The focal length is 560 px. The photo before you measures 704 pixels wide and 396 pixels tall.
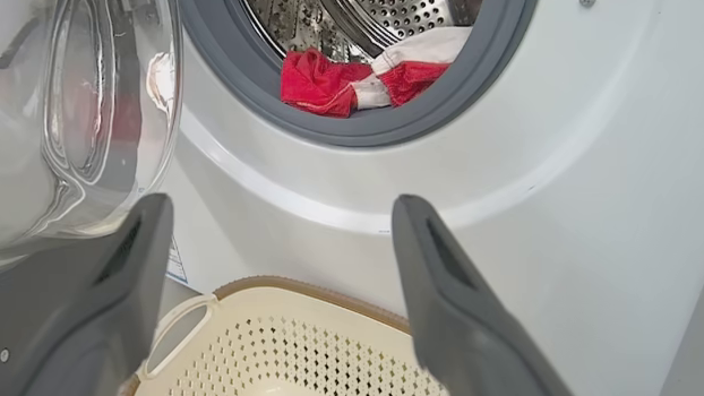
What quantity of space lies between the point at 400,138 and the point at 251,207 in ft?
0.64

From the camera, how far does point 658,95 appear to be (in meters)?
0.34

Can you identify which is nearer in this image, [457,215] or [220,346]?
[457,215]

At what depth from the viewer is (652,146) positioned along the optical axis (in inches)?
13.91

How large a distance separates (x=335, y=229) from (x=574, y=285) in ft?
0.66

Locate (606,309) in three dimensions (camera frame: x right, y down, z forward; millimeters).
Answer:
(176, 76, 436)

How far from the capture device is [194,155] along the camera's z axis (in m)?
0.58

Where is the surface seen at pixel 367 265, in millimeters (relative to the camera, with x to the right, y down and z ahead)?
(12, 61, 540)

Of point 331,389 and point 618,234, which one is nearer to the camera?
point 618,234

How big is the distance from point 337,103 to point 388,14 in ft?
1.01

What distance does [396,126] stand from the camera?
1.507 feet

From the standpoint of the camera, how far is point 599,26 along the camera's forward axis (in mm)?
344

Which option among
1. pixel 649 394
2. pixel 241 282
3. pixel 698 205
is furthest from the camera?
pixel 241 282

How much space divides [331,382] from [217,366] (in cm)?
12.1

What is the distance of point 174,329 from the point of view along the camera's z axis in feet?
1.74

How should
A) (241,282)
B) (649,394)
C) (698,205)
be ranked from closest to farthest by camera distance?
(698,205) → (649,394) → (241,282)

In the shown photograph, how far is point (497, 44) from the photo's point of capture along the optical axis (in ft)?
1.23

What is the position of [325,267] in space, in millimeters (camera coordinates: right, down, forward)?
(-28, 68, 574)

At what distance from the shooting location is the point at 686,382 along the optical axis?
656 mm

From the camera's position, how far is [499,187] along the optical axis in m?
0.44

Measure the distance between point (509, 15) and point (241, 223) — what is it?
363mm

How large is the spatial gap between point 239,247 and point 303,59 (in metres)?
0.24

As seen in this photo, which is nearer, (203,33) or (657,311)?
(657,311)
